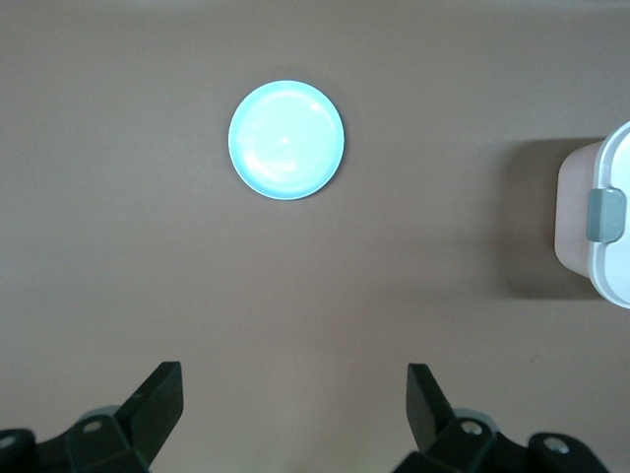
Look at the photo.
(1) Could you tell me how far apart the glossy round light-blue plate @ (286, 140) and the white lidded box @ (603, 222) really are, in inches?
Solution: 17.7 inches
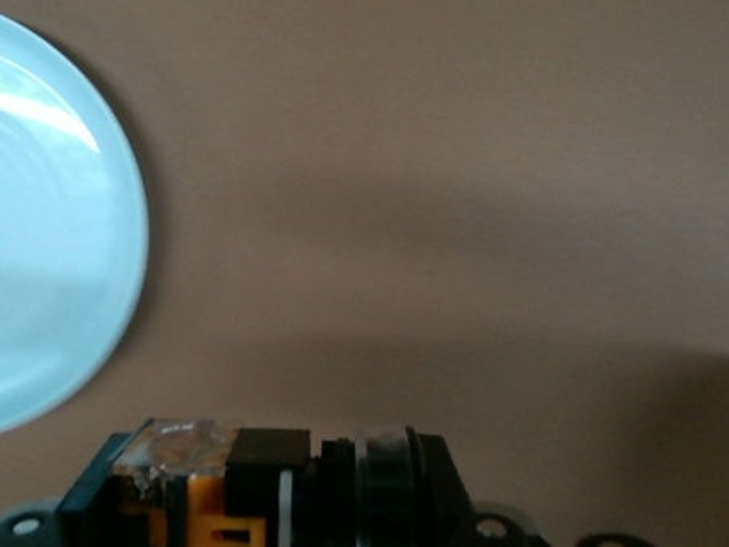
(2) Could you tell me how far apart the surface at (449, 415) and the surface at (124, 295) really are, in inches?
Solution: 6.5 inches
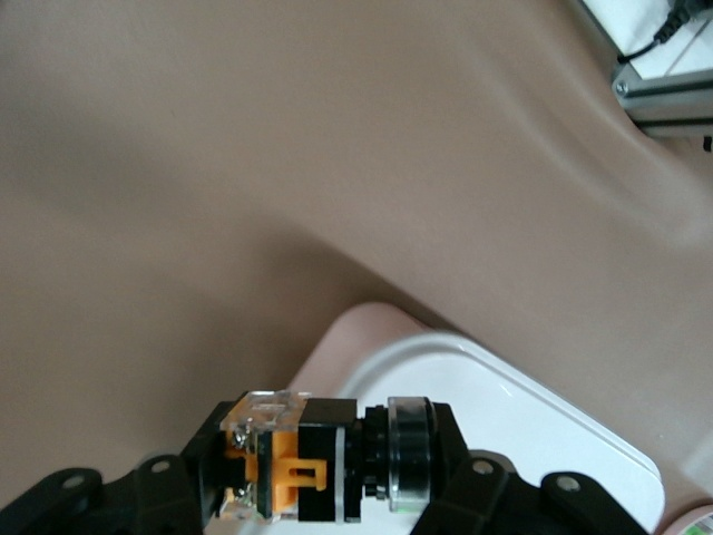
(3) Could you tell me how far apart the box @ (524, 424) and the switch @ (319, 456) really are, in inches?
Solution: 8.7 inches
